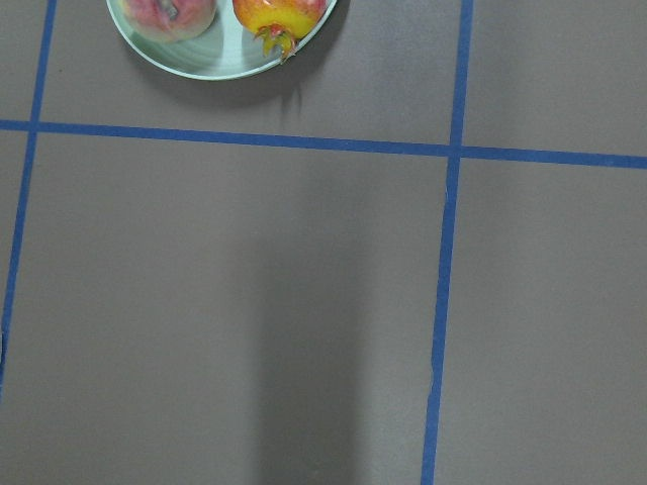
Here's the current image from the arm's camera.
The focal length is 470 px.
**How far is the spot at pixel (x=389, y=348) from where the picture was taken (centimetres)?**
~40.0 centimetres

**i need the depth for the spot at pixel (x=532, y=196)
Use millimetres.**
~391 millimetres

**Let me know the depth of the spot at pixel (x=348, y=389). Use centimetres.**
~40.3 centimetres

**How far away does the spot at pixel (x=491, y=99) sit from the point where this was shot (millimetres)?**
~401 millimetres

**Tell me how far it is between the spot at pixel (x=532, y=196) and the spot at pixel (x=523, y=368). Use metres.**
~0.143 metres

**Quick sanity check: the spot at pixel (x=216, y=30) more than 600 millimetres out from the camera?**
no

